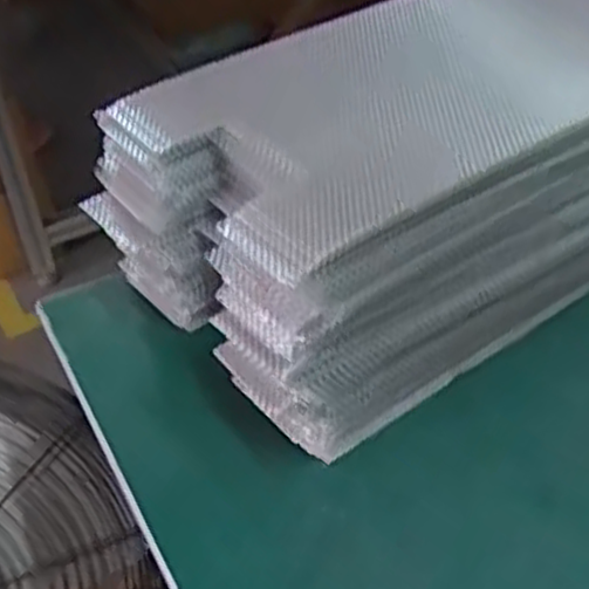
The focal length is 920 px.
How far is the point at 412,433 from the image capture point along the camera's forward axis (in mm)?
519

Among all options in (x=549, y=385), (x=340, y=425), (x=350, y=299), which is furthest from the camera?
(x=549, y=385)

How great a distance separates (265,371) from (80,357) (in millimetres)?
164

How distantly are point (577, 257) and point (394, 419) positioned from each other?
6.28 inches

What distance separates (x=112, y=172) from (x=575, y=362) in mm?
308

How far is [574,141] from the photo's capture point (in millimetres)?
517

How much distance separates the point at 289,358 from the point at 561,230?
196 millimetres

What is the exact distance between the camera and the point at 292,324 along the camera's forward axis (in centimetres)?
44.4

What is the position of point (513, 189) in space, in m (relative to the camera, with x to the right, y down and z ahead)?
(0.120, -0.058, 0.504)

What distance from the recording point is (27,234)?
5.983 ft

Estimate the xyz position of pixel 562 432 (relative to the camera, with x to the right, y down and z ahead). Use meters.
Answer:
(0.155, 0.080, 0.525)

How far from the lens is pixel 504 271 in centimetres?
52.6

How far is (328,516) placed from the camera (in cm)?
48.0

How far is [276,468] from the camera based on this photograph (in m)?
0.507

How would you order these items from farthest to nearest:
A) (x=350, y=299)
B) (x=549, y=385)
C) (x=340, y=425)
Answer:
(x=549, y=385)
(x=340, y=425)
(x=350, y=299)

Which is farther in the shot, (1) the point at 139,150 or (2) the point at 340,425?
(1) the point at 139,150

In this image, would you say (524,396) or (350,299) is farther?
(524,396)

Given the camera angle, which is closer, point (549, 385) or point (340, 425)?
point (340, 425)

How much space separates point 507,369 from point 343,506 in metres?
0.145

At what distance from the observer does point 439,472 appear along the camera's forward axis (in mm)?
498

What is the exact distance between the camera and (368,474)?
0.498 metres

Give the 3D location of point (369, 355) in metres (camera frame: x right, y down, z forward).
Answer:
(0.040, 0.032, 0.485)

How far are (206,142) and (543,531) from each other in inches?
11.19
